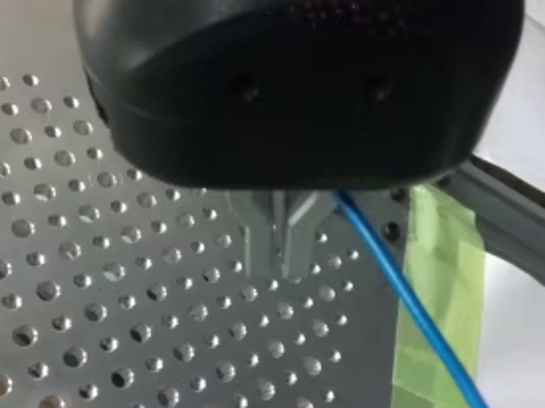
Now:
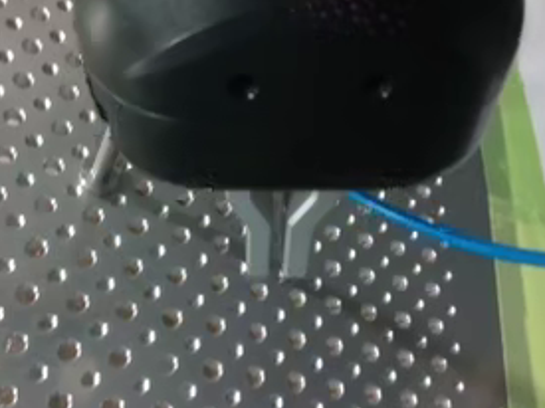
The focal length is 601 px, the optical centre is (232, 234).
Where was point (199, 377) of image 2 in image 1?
out of view
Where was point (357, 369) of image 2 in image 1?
out of view
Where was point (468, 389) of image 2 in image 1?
out of view
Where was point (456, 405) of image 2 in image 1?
out of view
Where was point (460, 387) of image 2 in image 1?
out of view
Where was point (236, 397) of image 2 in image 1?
out of view
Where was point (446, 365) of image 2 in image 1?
out of view
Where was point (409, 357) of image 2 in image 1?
out of view
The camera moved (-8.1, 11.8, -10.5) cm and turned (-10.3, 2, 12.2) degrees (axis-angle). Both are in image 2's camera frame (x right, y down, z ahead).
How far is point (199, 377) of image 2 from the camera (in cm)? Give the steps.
In image 1: out of view, so can't triangulate
Depth by eye ≈ 25.3 cm
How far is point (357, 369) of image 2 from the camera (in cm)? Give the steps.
In image 1: out of view, so can't triangulate
Depth by eye ≈ 28.5 cm
